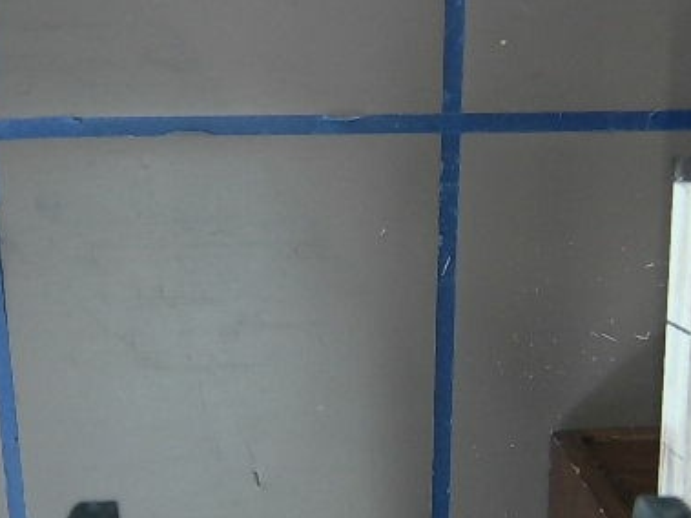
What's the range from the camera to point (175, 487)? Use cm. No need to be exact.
47 centimetres
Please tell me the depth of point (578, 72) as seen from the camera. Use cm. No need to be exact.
43 centimetres
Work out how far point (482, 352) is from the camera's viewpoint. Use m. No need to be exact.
0.45 metres
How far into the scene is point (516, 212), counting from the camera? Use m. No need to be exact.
0.44 metres
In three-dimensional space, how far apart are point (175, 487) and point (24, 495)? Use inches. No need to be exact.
3 inches
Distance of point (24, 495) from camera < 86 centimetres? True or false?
true
